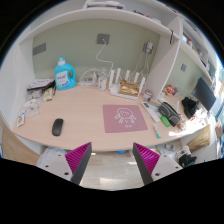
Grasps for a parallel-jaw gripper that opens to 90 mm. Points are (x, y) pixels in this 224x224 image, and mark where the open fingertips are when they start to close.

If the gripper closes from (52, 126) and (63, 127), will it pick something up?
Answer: Yes

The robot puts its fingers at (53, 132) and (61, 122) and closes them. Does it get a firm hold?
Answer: No

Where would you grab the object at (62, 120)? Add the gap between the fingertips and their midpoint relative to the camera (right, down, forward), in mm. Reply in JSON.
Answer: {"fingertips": [[51, 127], [64, 128]], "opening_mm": 86, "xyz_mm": [-294, 87, 401]}

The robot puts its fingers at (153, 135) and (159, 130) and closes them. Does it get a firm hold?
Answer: Yes

